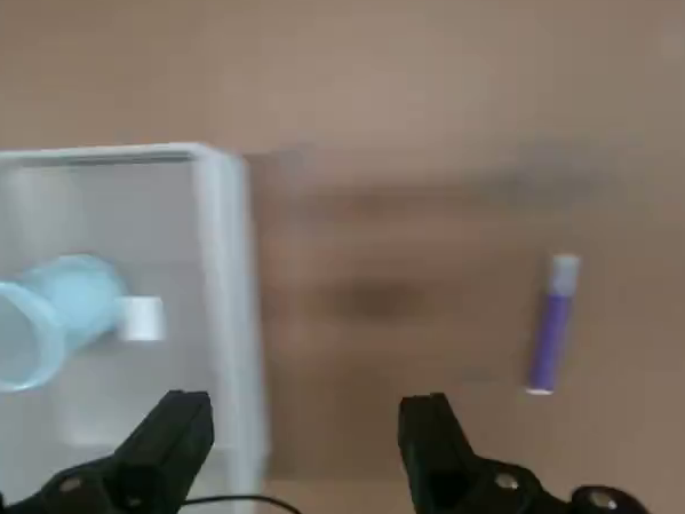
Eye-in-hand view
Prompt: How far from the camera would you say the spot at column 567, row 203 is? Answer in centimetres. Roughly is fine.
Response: 37 cm

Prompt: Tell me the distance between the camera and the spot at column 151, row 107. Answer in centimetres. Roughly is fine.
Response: 38 cm

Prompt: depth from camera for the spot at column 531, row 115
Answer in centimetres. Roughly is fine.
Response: 36 cm

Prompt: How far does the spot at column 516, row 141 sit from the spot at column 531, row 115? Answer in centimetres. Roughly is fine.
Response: 2 cm

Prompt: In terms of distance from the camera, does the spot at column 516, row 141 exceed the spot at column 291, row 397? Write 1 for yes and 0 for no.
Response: 0

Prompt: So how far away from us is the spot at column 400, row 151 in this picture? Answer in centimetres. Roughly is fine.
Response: 37 cm

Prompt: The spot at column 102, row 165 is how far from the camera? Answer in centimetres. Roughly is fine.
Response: 39 cm

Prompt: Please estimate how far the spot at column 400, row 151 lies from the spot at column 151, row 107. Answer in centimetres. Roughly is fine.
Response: 22 cm

